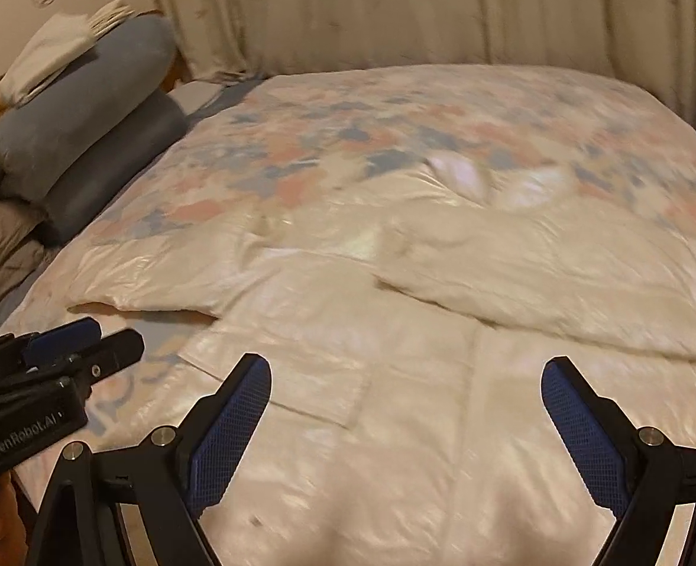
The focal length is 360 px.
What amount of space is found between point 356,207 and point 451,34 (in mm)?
1368

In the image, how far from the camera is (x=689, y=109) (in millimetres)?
928

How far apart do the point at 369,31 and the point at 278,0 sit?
57.1cm

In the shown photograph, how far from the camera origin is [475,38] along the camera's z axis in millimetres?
1348

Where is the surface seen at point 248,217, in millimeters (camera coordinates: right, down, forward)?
(-177, -112, 627)

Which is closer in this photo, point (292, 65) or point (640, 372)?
point (640, 372)

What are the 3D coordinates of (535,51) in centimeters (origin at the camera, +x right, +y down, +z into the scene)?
(82.5, -106.5, 127.3)

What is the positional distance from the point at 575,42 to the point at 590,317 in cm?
155.4

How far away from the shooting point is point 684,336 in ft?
0.984

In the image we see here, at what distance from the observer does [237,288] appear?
19.47 inches

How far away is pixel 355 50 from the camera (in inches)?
62.90

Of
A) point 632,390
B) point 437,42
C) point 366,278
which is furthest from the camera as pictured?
point 437,42

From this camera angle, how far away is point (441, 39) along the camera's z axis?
1.416 m

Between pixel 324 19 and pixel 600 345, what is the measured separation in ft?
6.249

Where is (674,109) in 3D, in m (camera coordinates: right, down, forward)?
(1.372, -0.737, 0.967)

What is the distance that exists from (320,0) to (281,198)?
4.882 feet

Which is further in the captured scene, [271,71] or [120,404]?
[271,71]

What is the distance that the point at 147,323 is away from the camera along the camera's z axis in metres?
0.480

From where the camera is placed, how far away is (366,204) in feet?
1.975

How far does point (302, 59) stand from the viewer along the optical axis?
171.8 cm

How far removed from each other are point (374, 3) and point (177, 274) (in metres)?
1.624

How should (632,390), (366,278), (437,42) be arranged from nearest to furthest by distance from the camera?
(632,390), (366,278), (437,42)
